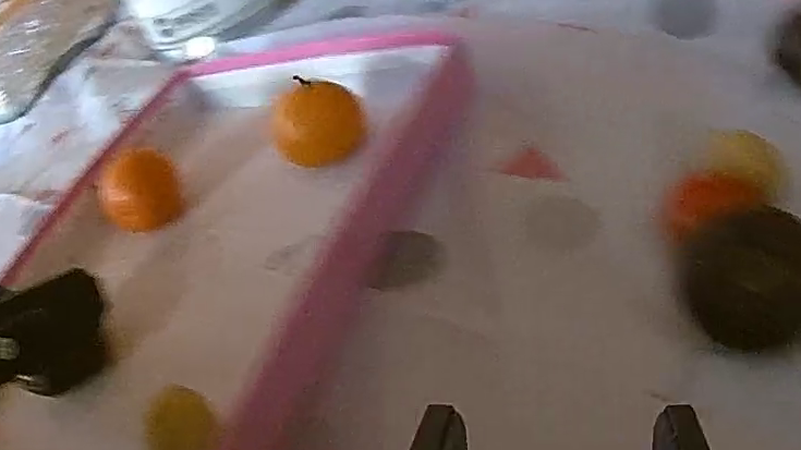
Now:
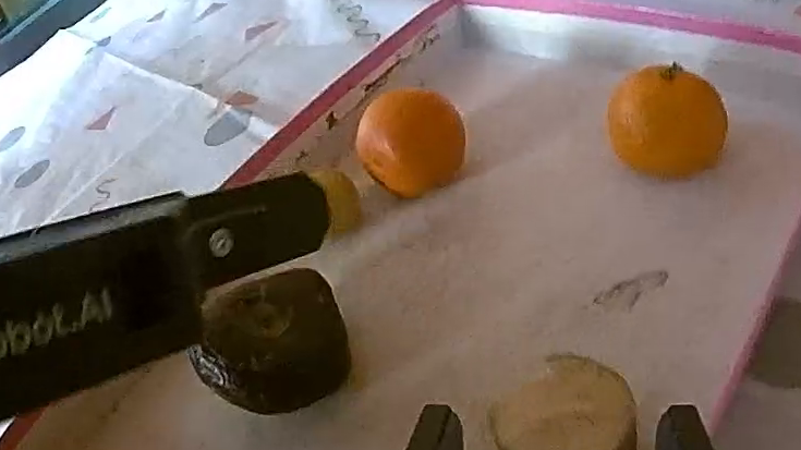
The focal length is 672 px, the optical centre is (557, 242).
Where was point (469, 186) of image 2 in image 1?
[193, 212]
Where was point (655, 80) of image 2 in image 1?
[296, 93]
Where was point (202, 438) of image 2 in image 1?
[23, 433]
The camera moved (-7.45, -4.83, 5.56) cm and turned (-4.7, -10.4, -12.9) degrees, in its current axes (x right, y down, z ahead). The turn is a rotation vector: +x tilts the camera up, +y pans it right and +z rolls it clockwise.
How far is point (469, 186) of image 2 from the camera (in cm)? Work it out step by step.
Same point in image 1: (193, 212)
Lens distortion: too large to triangulate
Depth ≈ 24.3 cm
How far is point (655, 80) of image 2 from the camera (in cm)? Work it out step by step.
Same point in image 1: (296, 93)
Lens distortion: too large to triangulate
Depth ≈ 21.4 cm
